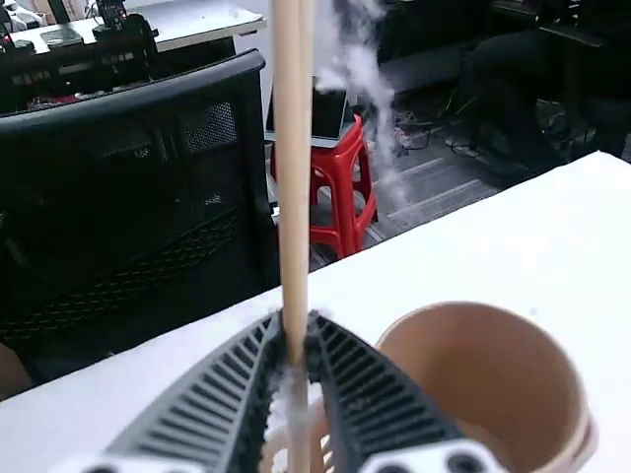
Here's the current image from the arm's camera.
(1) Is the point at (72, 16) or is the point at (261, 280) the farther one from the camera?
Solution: The point at (72, 16) is deeper.
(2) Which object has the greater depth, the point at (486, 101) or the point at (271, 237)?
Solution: The point at (486, 101).
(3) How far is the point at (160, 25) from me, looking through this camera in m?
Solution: That's 1.120 m.
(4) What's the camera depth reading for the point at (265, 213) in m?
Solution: 0.635 m from the camera.
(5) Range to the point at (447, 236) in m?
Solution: The camera is 0.458 m from the point at (447, 236).
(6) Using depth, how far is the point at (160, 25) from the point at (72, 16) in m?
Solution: Approximately 0.217 m.
